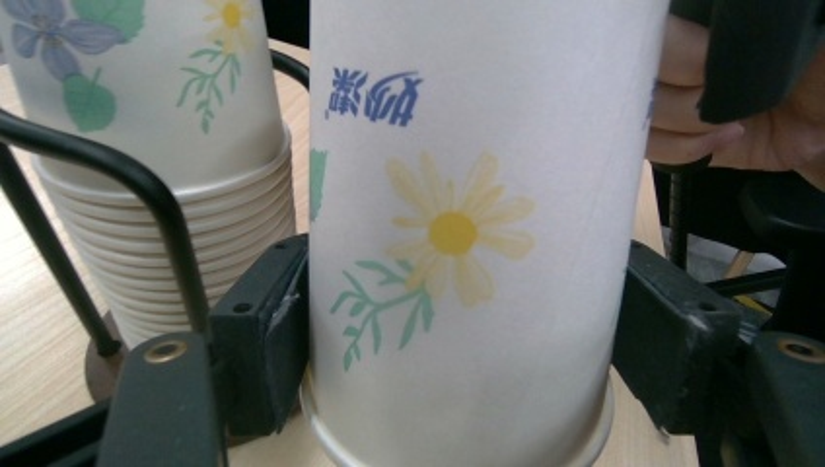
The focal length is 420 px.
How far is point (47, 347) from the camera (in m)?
0.19
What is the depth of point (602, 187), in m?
0.05
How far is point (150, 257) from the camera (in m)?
0.12
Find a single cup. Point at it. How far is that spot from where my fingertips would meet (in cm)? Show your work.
Where the fingertips would meet: at (451, 257), depth: about 11.2 cm
Single cup: at (467, 222), depth: about 5.0 cm
Forward = object depth - fingertip depth = 5.0 - 11.2 = -6.2 cm
Right of the fingertips: about -0.4 cm
Down from the fingertips: about -0.8 cm
Distance = sqrt(forward^2 + right^2 + down^2) = sqrt((-6.2)^2 + (-0.4)^2 + (-0.8)^2) = 6.3 cm
